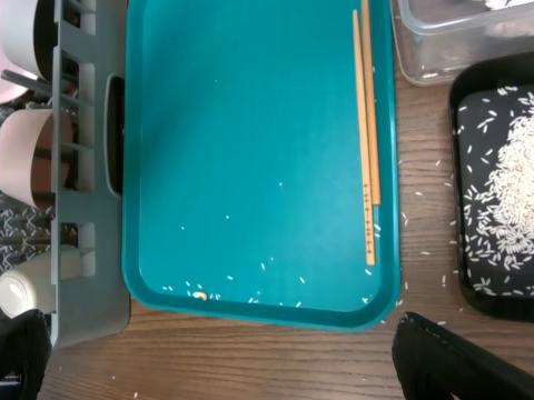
forward gap from the gripper tips along the gripper's axis to the black tray @ 523,70	21.3 centimeters
the teal tray @ 243,209 along-axis offset from the jaw tips	27.3 centimeters
the teal tray @ 243,209 sideways distance from gripper	right by 2.3 centimeters
jaw alignment to the black tray @ 523,70	right by 22.6 centimeters, then up by 4.7 centimeters
